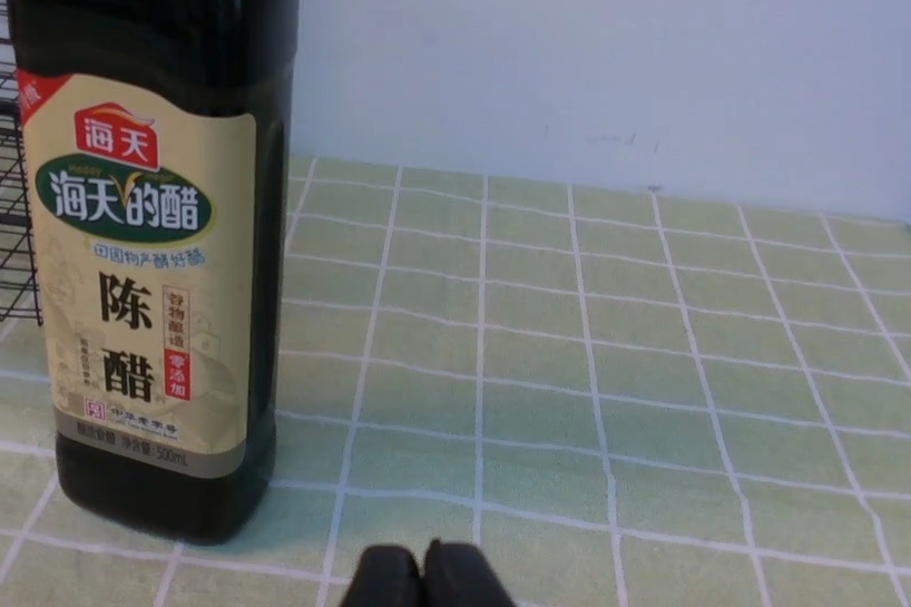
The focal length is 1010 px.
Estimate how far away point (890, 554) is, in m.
0.369
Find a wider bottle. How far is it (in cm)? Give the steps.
Pixel: (150, 274)
Opposite edges: (31, 240), (283, 240)
Size in pixels = 283 - 31 = 252 px
Actual size ~ 7.0 cm
Depth = focal length * actual size / size in pixels = 1010 * 7.0 / 252 = 28.1 cm
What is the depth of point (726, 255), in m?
0.544
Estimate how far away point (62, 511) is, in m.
0.344
